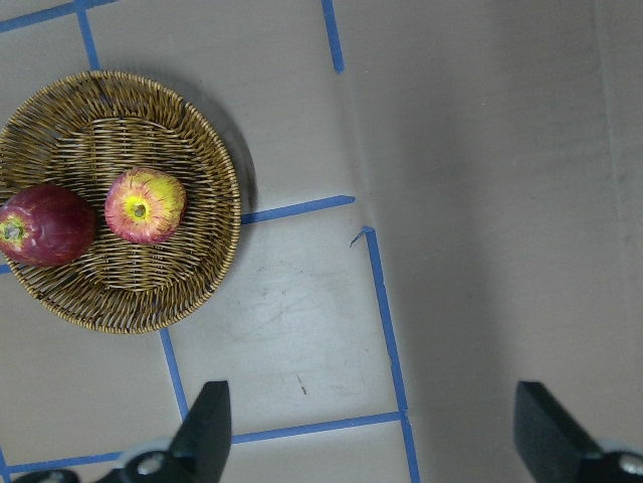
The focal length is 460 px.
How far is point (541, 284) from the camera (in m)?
0.460
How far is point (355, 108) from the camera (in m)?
0.448
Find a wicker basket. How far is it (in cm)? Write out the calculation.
Position in the image: (92, 126)
Edge pixels: (120, 72), (120, 332)
Size in the image = 332 - 72 = 260 px
Actual size ≈ 24.7 cm
Depth = focal length · actual size / size in the image = 460 · 24.7 / 260 = 43.7 cm
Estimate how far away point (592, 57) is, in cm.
42.9
